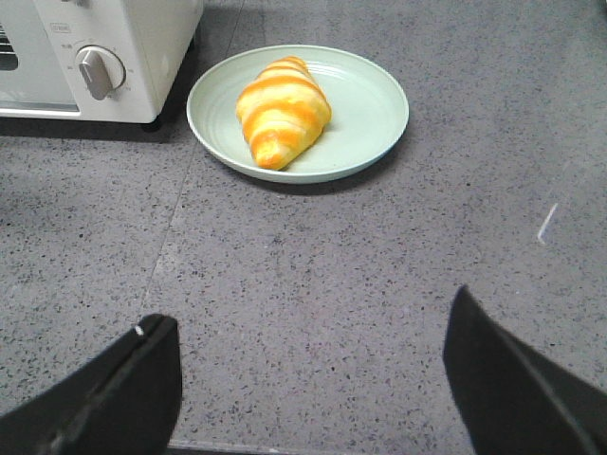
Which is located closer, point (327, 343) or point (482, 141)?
point (327, 343)

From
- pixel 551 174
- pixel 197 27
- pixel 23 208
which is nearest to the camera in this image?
pixel 23 208

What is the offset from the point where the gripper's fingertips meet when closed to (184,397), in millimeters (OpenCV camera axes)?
(-69, 72, 153)

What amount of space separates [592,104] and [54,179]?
0.504 meters

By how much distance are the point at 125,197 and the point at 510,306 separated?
0.296 metres

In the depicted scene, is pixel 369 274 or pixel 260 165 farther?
pixel 260 165

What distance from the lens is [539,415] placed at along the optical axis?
7.3 centimetres

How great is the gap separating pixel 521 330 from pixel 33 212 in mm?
360

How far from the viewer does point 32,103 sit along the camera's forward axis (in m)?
0.390

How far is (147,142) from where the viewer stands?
0.420 m

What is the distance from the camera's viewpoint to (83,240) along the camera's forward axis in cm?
34.6

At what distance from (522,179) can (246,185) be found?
0.756 feet

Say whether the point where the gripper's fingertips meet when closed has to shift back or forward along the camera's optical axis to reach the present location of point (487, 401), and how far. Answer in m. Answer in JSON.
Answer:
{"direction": "back", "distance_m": 0.024}

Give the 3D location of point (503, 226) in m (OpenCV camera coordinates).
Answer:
(0.155, 0.007, 0.359)

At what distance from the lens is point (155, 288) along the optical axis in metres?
0.318

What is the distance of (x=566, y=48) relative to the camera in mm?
540

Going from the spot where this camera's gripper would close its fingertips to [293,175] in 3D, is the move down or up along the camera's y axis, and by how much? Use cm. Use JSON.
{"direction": "up", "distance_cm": 6.3}

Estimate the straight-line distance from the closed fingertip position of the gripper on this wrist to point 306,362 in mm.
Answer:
177

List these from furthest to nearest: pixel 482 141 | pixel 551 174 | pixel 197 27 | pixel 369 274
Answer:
pixel 197 27 > pixel 482 141 > pixel 551 174 > pixel 369 274

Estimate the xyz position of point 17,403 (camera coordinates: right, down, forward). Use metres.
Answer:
(-0.160, 0.106, 0.266)

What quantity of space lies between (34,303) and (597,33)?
65.3cm

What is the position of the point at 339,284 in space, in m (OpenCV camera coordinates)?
(0.027, 0.047, 0.321)

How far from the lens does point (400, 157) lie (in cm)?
41.1

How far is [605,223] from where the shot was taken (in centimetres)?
36.1

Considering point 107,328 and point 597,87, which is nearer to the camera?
point 107,328

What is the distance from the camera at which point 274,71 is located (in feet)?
1.329

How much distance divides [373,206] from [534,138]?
0.178m
